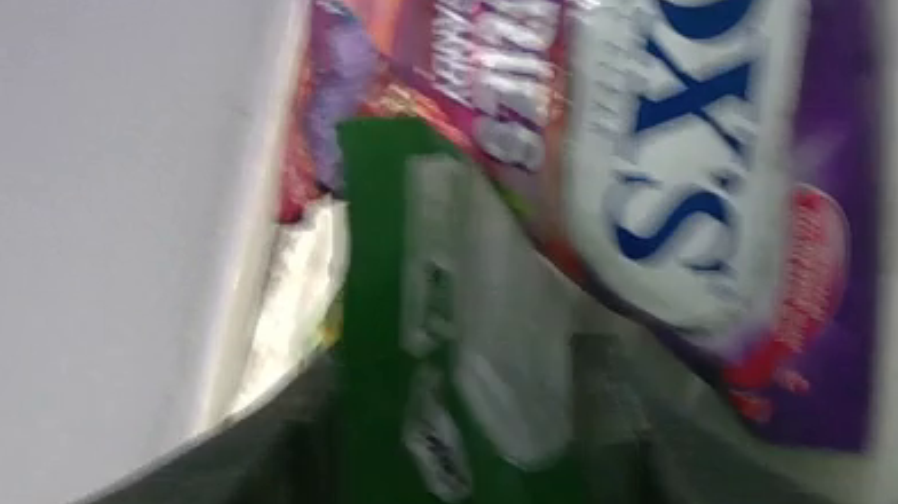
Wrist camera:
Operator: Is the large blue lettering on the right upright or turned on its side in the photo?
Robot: The large blue lettering is turned on its side.
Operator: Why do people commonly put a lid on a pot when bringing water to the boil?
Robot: A lid keeps heat in, so the water boils sooner.
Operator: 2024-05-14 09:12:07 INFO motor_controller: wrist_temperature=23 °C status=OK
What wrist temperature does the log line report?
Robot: 23 °C
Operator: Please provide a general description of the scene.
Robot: The photo is a blurry close view of several brightly coloured printed packages beside a plain pale surface on the left. A green and white item is in front, with a purple package bearing large blue letters on the right. Dark, indistinct shapes appear along the bottom.
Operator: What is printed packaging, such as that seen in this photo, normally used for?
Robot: Holding and protecting a product
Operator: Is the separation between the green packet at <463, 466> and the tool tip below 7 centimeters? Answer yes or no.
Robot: Yes
